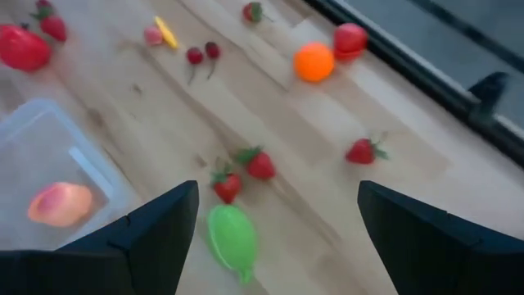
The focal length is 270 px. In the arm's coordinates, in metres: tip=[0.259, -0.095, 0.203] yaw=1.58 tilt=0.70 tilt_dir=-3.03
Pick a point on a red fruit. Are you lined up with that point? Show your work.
Red fruit: at (24, 48)
Where the gripper would land if lowered straight down: (284, 221)
Gap right in the picture: about -0.347 m
Gap up in the picture: about 0.222 m
Picture right, in the arm's axes = (cos(yaw), sin(yaw)) = (cos(1.58), sin(1.58)) = (-0.009, 1.000)
Picture up, in the arm's axes = (-sin(yaw), cos(yaw)) = (-1.000, -0.009)
Move = gap right * picture right + gap up * picture up = -0.347 * (-0.009, 1.000) + 0.222 * (-1.000, -0.009) = (-0.219, -0.349) m
Target = tip + move = (0.259, -0.095) + (-0.219, -0.349) = (0.040, -0.444) m
Distance to move = sqrt((-0.219)^2 + (-0.349)^2) = 0.412 m
Lined up (within 0.02 m)? 0.412 >= 0.02, so no
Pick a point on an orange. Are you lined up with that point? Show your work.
Orange: at (313, 56)
Where the gripper would land if lowered straight down: (284, 221)
Gap right in the picture: about 0.042 m
Gap up in the picture: about 0.200 m
Picture right, in the arm's axes = (cos(yaw), sin(yaw)) = (cos(1.58), sin(1.58)) = (-0.009, 1.000)
Picture up, in the arm's axes = (-sin(yaw), cos(yaw)) = (-1.000, -0.009)
Move = gap right * picture right + gap up * picture up = 0.042 * (-0.009, 1.000) + 0.200 * (-1.000, -0.009) = (-0.200, 0.040) m
Target = tip + move = (0.259, -0.095) + (-0.200, 0.040) = (0.059, -0.055) m
Distance to move = sqrt((-0.200)^2 + 0.040^2) = 0.204 m
Lined up (within 0.02 m)? 0.204 >= 0.02, so no
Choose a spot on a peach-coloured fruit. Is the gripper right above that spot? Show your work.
Peach-coloured fruit: at (60, 204)
Where the gripper would land if lowered straight down: (284, 221)
Gap right in the picture: about -0.241 m
Gap up in the picture: about 0.014 m
Picture right, in the arm's axes = (cos(yaw), sin(yaw)) = (cos(1.58), sin(1.58)) = (-0.009, 1.000)
Picture up, in the arm's axes = (-sin(yaw), cos(yaw)) = (-1.000, -0.009)
Move = gap right * picture right + gap up * picture up = -0.241 * (-0.009, 1.000) + 0.014 * (-1.000, -0.009) = (-0.012, -0.241) m
Target = tip + move = (0.259, -0.095) + (-0.012, -0.241) = (0.247, -0.336) m
Distance to move = sqrt((-0.012)^2 + (-0.241)^2) = 0.241 m
Lined up (within 0.02 m)? 0.241 >= 0.02, so no
